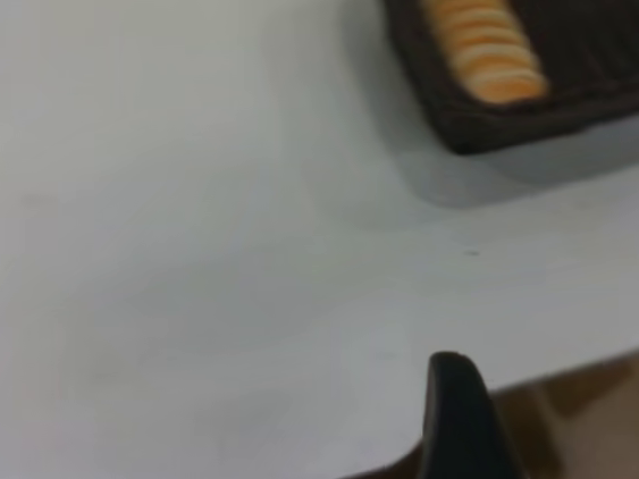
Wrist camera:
- viewer distance to the point at column 350, row 369: 430 millimeters.
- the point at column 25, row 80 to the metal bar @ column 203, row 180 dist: No metal bar visible.
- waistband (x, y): Not in view.
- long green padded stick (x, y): Not in the image.
